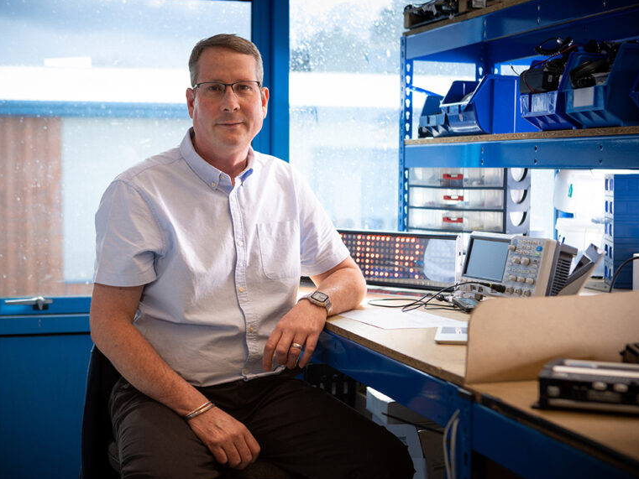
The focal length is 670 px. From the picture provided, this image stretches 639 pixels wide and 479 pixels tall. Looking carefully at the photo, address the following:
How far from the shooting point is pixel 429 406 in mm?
1457

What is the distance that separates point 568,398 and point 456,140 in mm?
1575

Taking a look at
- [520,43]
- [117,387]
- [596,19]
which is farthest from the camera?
[520,43]

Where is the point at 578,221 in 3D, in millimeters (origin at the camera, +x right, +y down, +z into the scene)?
(987, -67, 2564)

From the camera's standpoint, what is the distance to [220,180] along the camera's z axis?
1.89 m

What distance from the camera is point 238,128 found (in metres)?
1.93

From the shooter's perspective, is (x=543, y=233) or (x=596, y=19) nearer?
(x=596, y=19)

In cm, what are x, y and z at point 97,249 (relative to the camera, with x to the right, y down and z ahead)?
(-57, 3, 174)

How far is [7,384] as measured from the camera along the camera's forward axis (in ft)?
8.91

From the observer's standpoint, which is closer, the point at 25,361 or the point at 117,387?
the point at 117,387

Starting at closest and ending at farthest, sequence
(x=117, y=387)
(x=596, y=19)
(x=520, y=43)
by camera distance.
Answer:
(x=117, y=387) < (x=596, y=19) < (x=520, y=43)

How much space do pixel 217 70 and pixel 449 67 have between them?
79.0 inches

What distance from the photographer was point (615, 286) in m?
2.20

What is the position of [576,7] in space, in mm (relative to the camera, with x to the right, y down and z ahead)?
(775, -702, 2033)

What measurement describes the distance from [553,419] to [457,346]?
0.48 meters

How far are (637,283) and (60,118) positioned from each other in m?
2.27

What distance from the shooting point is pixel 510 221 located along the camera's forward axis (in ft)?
9.03

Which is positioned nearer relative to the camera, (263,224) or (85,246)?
(263,224)

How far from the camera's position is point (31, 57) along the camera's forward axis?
271cm

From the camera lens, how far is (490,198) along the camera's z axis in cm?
277

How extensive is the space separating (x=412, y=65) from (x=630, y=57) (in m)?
1.23

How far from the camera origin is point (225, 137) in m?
1.91

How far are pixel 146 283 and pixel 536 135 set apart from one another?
1.29m
